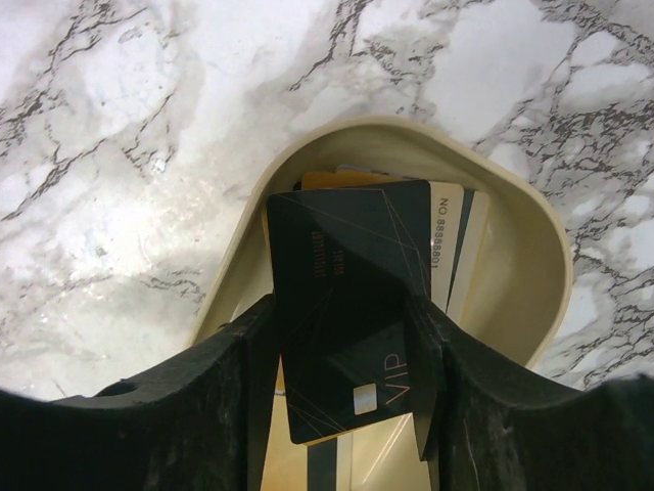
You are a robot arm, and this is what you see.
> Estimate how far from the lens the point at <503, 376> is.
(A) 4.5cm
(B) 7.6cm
B
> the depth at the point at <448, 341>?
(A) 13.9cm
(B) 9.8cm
B
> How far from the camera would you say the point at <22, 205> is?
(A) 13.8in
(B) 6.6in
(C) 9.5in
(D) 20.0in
B
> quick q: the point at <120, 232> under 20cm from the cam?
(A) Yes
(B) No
A
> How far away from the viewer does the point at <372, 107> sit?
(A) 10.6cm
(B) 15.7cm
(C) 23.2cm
B
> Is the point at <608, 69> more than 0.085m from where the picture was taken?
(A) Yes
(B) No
A
